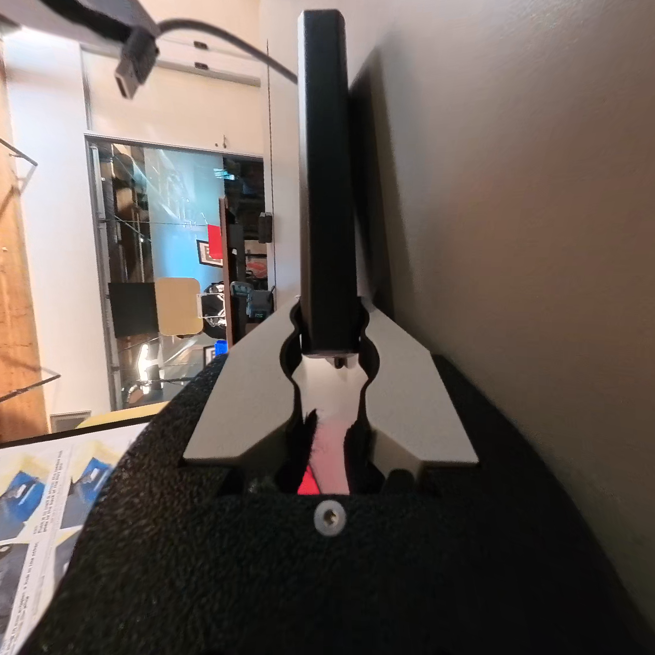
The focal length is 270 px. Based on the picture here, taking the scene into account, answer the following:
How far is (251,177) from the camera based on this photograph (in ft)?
12.584

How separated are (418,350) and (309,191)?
0.269 ft

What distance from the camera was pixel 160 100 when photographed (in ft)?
11.160

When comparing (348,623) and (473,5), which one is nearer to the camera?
(348,623)

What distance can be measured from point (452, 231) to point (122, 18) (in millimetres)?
181

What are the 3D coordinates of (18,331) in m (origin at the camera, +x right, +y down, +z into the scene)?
(-3.452, 0.040, 3.067)

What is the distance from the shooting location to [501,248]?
73mm

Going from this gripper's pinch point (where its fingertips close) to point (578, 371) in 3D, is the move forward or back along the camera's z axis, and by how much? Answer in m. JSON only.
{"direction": "back", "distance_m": 0.095}

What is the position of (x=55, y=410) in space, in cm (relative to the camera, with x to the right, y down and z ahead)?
(-325.2, 99.0, 328.9)

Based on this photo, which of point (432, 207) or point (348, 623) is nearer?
point (348, 623)

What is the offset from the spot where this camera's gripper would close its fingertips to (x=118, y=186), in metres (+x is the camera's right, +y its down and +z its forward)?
(-2.575, -1.728, 3.234)

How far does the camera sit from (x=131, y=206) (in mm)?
3445

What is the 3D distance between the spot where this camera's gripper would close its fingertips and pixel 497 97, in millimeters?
102

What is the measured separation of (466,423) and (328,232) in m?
0.087

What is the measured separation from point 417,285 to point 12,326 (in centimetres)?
458.9

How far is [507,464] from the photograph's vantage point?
0.205 ft

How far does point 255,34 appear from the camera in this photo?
3.626 meters

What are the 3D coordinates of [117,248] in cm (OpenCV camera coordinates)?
(-262.2, -99.2, 343.7)

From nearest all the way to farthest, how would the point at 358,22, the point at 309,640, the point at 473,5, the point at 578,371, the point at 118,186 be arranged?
1. the point at 309,640
2. the point at 578,371
3. the point at 473,5
4. the point at 358,22
5. the point at 118,186

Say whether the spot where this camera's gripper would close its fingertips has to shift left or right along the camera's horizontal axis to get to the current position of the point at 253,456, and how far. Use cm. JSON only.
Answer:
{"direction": "left", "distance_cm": 1.8}

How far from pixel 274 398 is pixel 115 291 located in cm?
172.4

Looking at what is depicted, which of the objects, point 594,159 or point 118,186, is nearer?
point 594,159

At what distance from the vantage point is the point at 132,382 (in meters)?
3.694

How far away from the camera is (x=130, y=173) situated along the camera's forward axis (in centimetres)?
341.0

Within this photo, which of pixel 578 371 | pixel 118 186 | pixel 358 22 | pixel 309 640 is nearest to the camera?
pixel 309 640

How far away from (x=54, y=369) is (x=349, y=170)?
4547 millimetres

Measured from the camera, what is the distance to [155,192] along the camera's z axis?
3.504 meters
